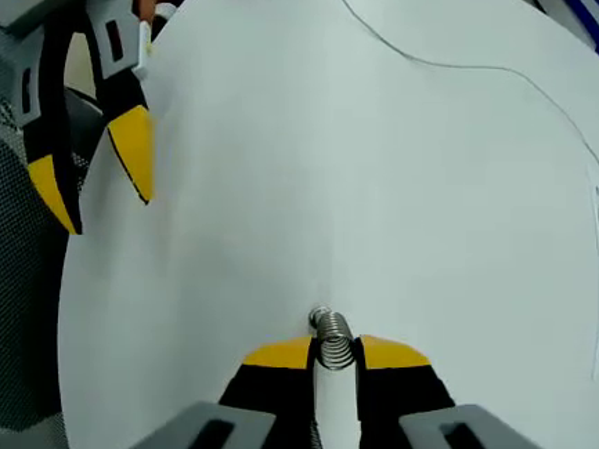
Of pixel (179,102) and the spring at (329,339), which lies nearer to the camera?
spring at (329,339)
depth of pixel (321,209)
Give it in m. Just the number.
0.216
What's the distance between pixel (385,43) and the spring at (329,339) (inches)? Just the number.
11.7
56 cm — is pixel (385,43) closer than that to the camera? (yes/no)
Yes.
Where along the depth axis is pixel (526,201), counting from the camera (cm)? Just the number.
22.8
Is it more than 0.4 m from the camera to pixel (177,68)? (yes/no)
No.
